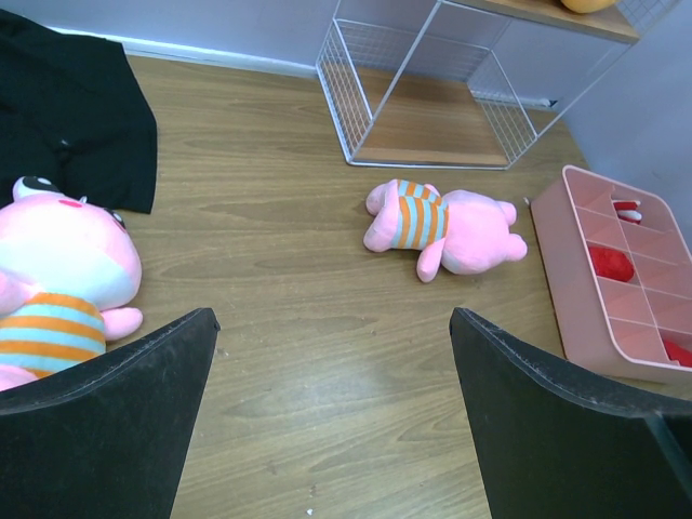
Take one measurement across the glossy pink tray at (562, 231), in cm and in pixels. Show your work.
True span: about 31.5 cm
Edges: (597, 174), (645, 381)
Span in the image = sqrt((645 - 597)^2 + (381 - 174)^2) = 212 px
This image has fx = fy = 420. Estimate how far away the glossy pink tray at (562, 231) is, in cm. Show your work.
Distance from the camera = focal length * true span / span in the image = 420 * 31.5 / 212 = 62.4 cm
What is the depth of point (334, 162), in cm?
57.8
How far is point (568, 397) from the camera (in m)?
0.073
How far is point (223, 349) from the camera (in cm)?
41.1
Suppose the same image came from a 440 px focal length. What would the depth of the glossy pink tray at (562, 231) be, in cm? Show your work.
Distance from the camera = focal length * true span / span in the image = 440 * 31.5 / 212 = 65.4 cm
